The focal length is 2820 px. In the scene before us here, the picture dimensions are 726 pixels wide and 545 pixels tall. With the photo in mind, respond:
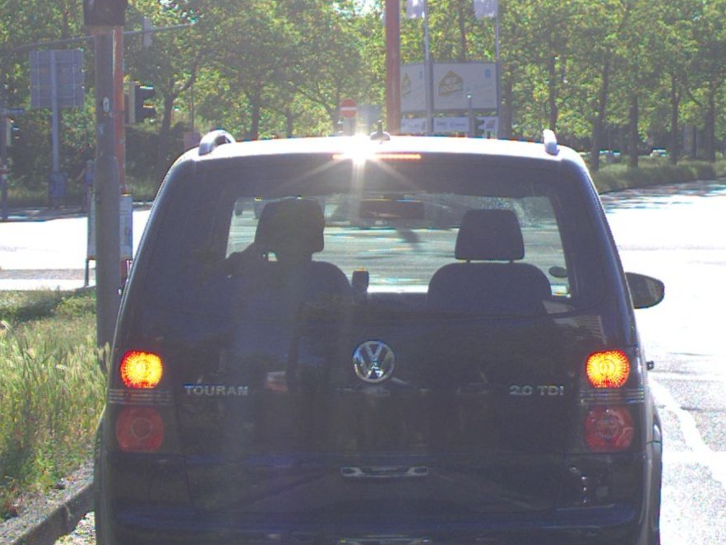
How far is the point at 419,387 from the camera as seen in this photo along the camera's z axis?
26.2 feet

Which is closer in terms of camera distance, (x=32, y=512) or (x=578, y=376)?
(x=578, y=376)

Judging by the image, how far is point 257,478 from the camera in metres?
8.09

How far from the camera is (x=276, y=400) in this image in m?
8.04

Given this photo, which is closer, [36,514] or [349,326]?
[349,326]

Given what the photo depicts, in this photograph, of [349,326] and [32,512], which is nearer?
[349,326]

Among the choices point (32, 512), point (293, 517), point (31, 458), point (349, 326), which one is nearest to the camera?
point (293, 517)

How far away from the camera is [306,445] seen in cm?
770

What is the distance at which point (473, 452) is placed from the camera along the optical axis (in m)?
8.06

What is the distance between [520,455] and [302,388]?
0.65 meters

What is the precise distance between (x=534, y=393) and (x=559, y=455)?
0.23 m

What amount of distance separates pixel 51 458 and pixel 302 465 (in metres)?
5.29

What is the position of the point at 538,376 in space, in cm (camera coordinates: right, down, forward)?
(50, 29, 799)

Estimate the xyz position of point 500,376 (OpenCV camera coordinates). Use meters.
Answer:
(0.39, 0.29, 8.01)

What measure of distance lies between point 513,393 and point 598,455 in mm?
333

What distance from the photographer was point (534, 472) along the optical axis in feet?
26.2

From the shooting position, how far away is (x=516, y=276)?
8.02 metres

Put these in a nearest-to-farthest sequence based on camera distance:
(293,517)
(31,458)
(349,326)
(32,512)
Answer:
(293,517) < (349,326) < (32,512) < (31,458)

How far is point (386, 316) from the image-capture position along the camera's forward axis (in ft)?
32.6

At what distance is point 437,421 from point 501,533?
1.22 feet

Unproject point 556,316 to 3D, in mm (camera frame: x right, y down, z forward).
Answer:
(551, 125, 8037)

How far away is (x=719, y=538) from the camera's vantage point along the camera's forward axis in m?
11.8

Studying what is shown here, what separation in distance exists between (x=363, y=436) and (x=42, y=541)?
3197 millimetres
